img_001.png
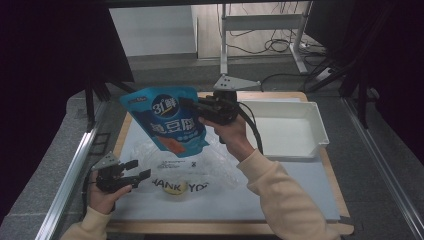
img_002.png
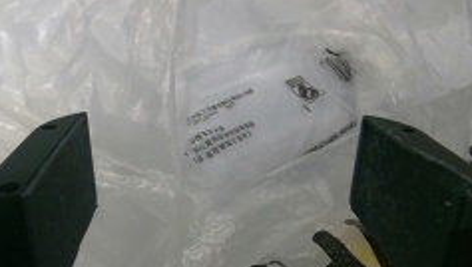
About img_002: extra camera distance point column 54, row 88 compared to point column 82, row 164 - 99 mm.
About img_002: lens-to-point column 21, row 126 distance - 182 mm.
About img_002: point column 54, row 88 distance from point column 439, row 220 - 173 mm.
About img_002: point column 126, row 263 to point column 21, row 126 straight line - 78 mm.
